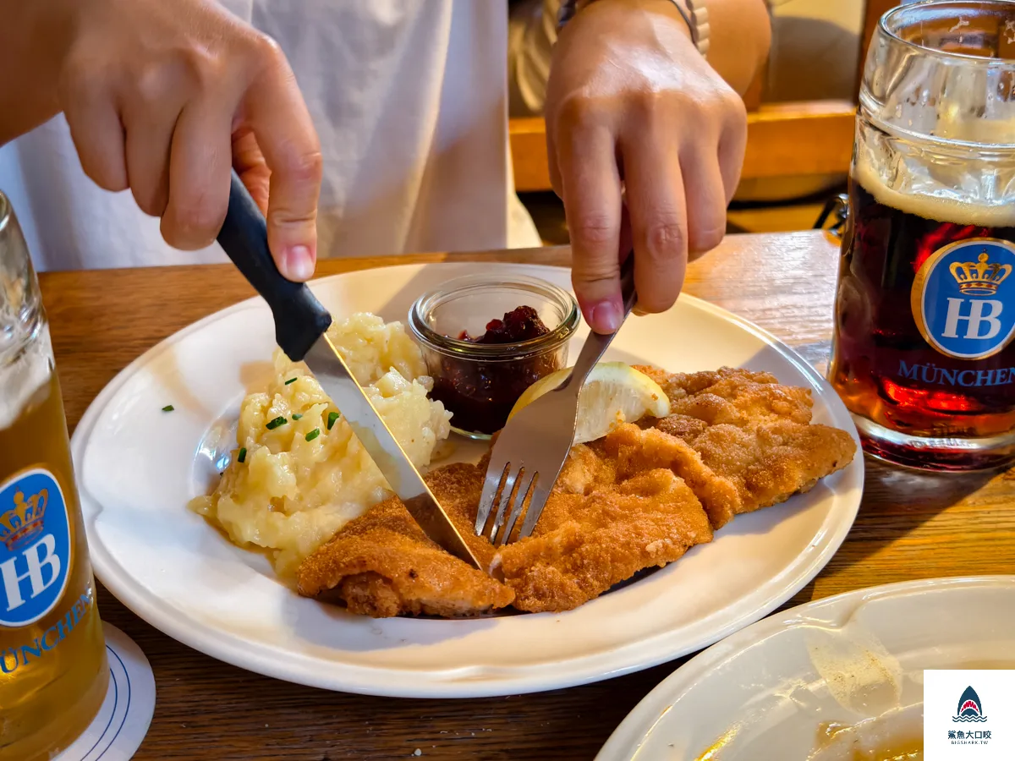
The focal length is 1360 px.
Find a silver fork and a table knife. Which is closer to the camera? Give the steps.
Silver fork: at (539, 442), depth ~ 54.2 cm
Table knife: at (328, 366), depth ~ 48.3 cm
Compare the depths: 48.3 < 54.2
Answer: table knife
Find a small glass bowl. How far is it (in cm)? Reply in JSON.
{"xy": [488, 364], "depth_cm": 60.1}
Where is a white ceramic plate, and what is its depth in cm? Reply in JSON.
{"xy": [419, 654], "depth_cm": 45.6}
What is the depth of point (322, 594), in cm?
48.8
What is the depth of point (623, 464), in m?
0.550
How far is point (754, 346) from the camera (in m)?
0.630
